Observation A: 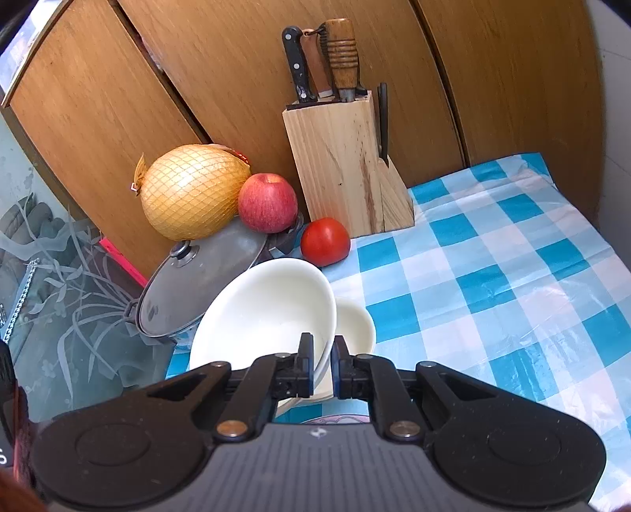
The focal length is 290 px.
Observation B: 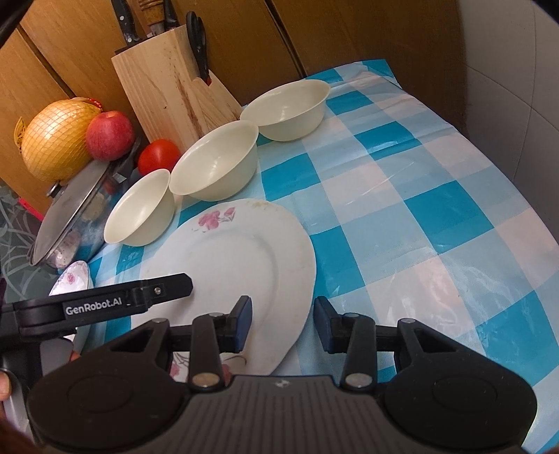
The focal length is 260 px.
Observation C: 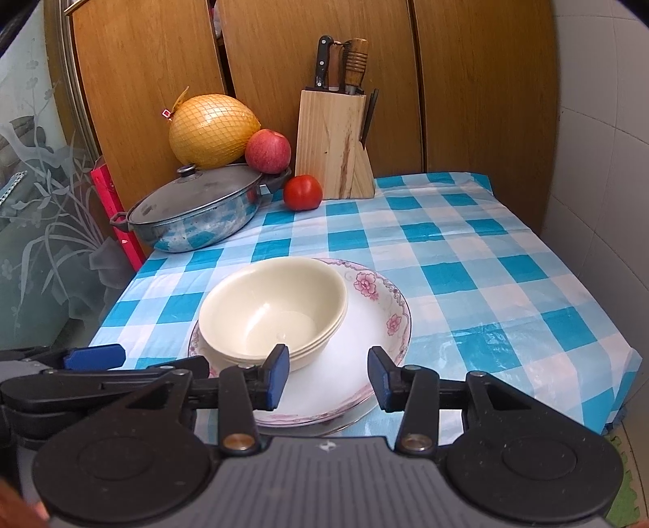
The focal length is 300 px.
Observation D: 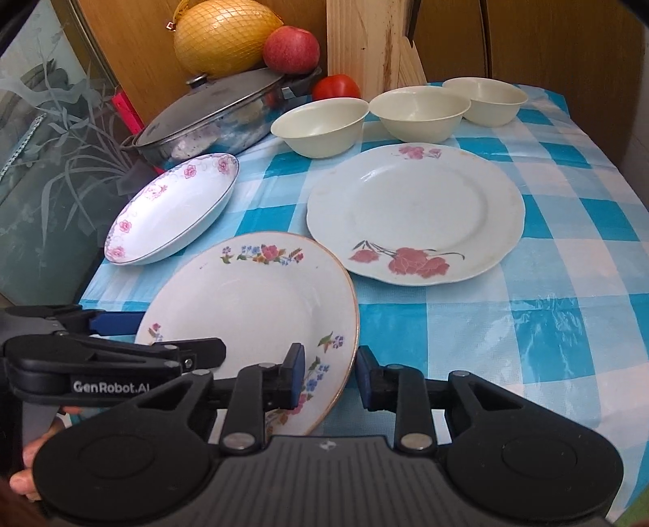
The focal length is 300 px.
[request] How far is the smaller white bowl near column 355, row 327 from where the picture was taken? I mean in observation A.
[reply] 247 mm
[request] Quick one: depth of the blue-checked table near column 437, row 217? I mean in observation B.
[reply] 171 mm
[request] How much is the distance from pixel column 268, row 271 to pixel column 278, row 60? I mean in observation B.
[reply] 372 mm
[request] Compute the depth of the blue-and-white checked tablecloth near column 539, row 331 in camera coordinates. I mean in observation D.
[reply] 151 mm
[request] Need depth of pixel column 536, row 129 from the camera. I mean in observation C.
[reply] 520 mm
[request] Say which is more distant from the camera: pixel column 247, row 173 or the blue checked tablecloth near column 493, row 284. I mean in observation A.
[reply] pixel column 247, row 173
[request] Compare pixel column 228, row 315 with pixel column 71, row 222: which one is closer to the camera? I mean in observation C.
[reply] pixel column 228, row 315
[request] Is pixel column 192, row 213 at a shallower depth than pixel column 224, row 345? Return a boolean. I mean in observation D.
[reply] false
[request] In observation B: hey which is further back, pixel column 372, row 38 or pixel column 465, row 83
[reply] pixel column 465, row 83
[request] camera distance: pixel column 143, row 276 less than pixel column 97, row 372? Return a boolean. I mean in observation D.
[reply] false
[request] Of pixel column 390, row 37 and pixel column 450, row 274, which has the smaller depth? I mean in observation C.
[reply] pixel column 450, row 274
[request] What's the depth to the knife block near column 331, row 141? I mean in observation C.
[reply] 495 mm
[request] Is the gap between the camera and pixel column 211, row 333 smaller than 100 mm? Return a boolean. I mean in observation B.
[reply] true
